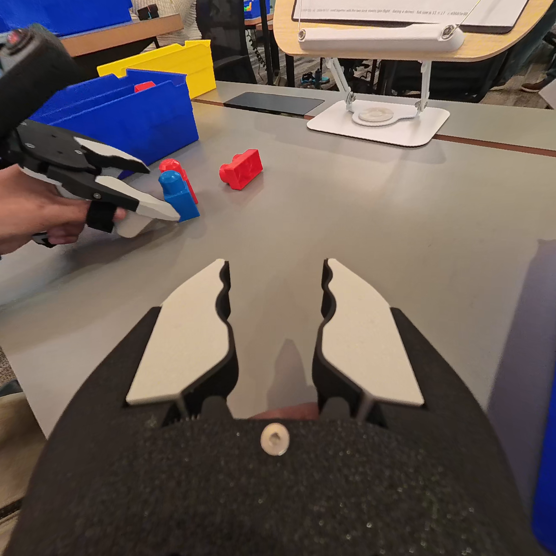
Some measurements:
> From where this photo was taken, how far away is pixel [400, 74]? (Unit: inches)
Around 50.3 inches.
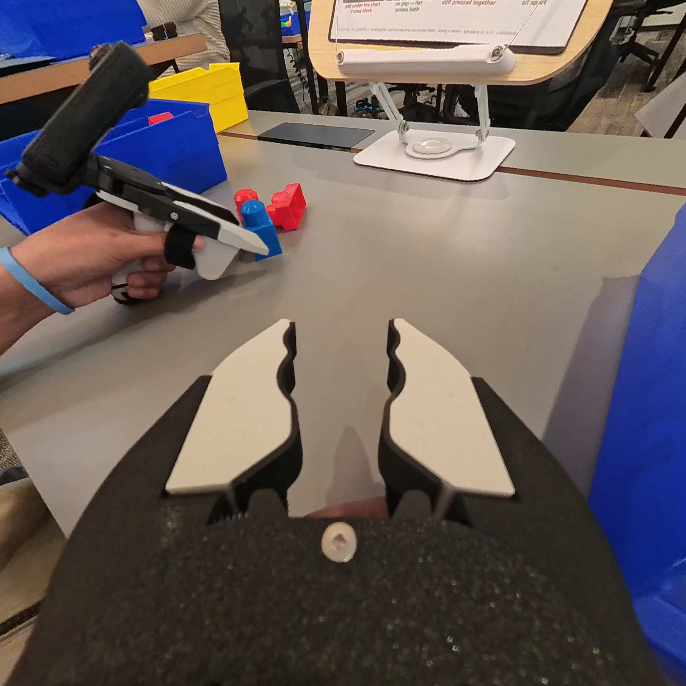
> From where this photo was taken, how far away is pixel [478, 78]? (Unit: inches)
Around 12.4 inches.
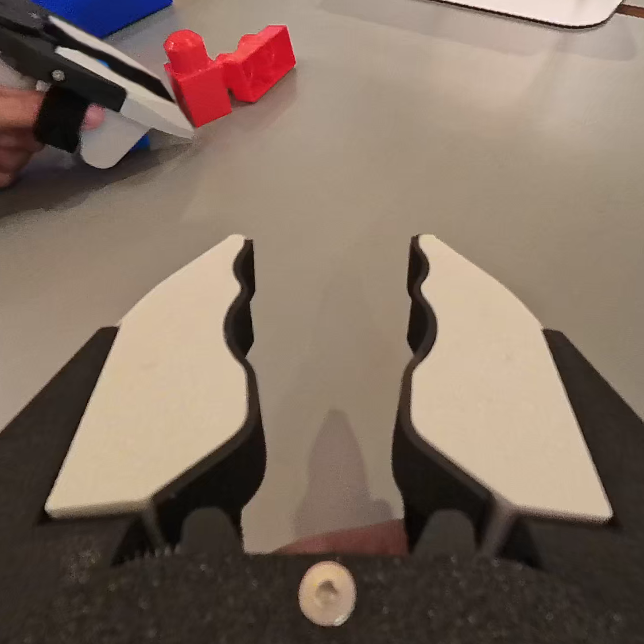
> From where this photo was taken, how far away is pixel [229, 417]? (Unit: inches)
Around 3.0 inches.
